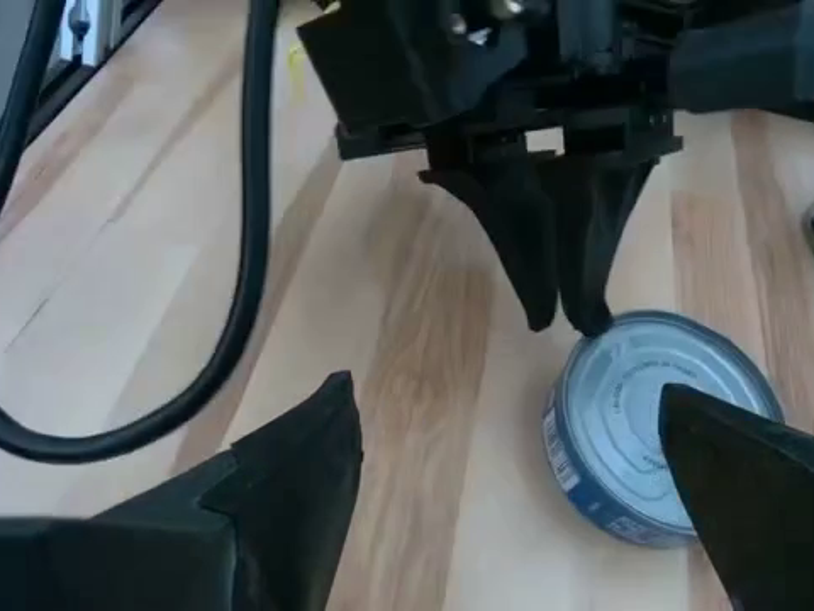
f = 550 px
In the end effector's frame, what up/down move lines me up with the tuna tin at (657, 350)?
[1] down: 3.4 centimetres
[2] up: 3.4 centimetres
1
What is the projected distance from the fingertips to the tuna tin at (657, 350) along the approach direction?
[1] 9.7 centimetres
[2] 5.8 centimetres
1
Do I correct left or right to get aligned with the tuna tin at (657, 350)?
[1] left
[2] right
2
